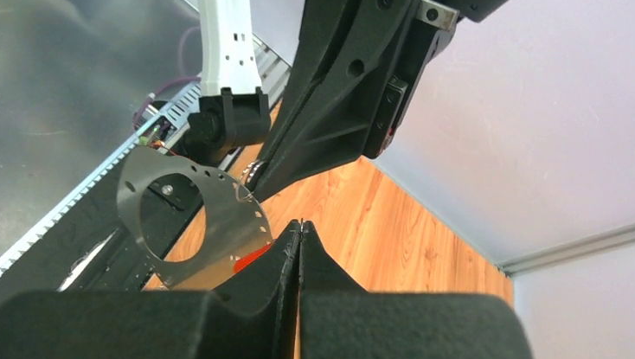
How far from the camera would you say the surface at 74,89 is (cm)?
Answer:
Close to 49.0 centimeters.
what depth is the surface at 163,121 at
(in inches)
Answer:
It's about 21.5 inches away.
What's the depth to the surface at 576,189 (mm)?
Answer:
747 millimeters or so.
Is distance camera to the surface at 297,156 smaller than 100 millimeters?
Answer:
no
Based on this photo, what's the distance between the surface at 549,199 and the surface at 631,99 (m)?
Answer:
Straight line: 0.250 meters.
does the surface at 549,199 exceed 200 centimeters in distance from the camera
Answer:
no
